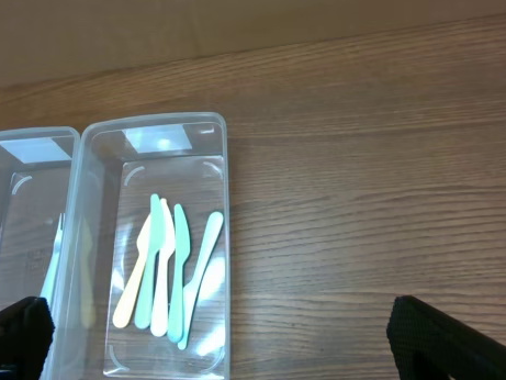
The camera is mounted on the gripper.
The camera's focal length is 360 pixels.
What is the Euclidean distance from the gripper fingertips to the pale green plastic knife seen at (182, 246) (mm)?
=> 379 mm
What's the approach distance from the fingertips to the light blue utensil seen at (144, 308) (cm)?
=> 27.1 cm
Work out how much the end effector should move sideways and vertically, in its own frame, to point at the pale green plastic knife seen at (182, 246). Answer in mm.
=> 45 mm left, 202 mm down
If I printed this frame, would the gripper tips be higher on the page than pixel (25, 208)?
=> no
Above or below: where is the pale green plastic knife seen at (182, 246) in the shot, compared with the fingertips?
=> above
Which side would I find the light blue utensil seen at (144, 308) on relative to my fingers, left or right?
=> left
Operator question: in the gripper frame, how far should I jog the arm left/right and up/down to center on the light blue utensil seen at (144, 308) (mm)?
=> 92 mm left, 263 mm down
